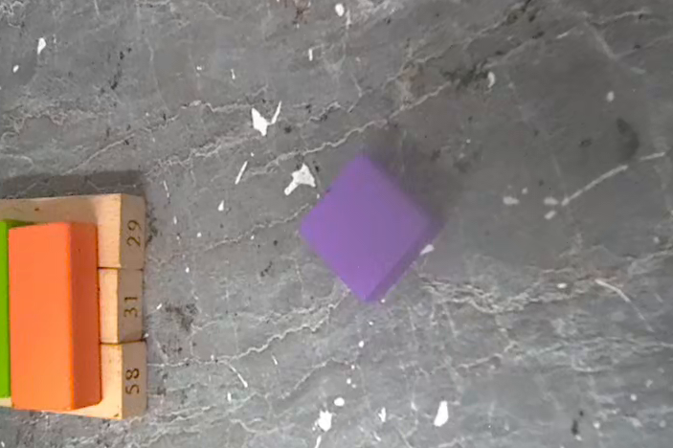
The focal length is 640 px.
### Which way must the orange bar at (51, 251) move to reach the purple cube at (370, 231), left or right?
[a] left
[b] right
[b]

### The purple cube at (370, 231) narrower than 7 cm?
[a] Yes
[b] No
[a]

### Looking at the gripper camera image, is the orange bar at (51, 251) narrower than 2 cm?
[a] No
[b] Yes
[a]

